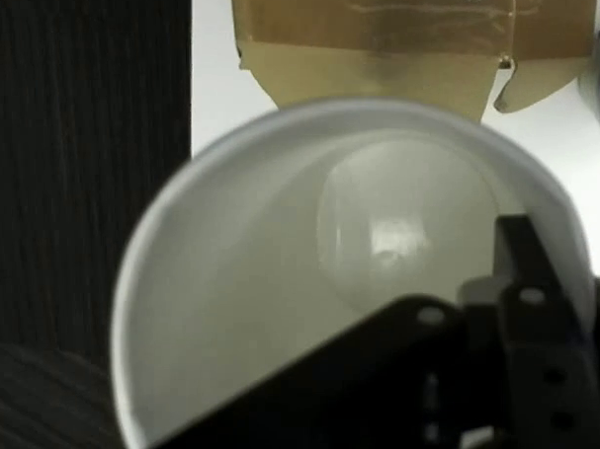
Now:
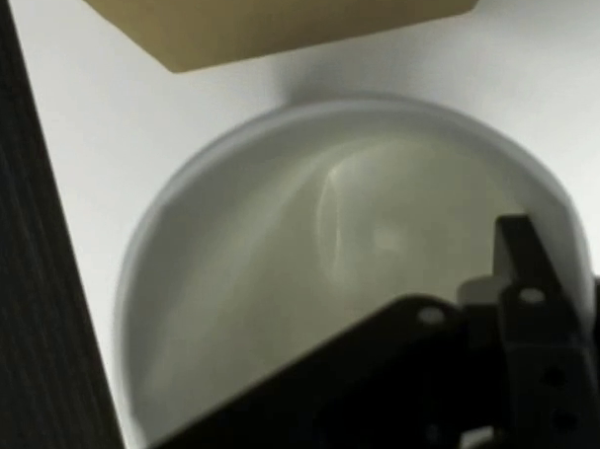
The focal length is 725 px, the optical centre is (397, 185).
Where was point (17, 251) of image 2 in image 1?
[49, 158]
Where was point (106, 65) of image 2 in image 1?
[245, 102]
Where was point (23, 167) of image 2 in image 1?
[71, 87]
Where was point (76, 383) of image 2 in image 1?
[76, 283]
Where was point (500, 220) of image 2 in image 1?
on the gripper
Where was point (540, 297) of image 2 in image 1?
on the gripper
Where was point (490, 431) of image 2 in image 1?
on the gripper
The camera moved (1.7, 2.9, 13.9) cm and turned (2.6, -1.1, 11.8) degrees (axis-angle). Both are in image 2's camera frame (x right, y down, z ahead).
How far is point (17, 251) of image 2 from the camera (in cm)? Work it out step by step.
Same point in image 1: (49, 158)
Lens distortion: small
Without the rotation = (49, 158) rotated by (-2.6, 1.1, -11.8) degrees = (71, 261)
Disparity in x = 71 - 17 = 54 px
Pixels from centre = 71 - 397 = -326 px
Depth = (focal length · move right - pixels from centre · move ahead) / disparity = (725 · 1.7 - (-326) · 13.9) / 54 = (1232.5 - (-4531.4)) / 54 = 5763.9 / 54 = 106.7 cm
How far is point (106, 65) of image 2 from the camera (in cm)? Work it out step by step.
Same point in image 1: (245, 102)
Lens distortion: small
Without the rotation = (245, 102) rotated by (-2.6, 1.1, -11.8) degrees = (250, 166)
Disparity in x = 250 - 106 = 144 px
Pixels from centre = 250 - 397 = -147 px
Depth = (focal length · move right - pixels from centre · move ahead) / disparity = (725 · 1.7 - (-147) · 13.9) / 144 = (1232.5 - (-2043.3)) / 144 = 3275.8 / 144 = 22.7 cm
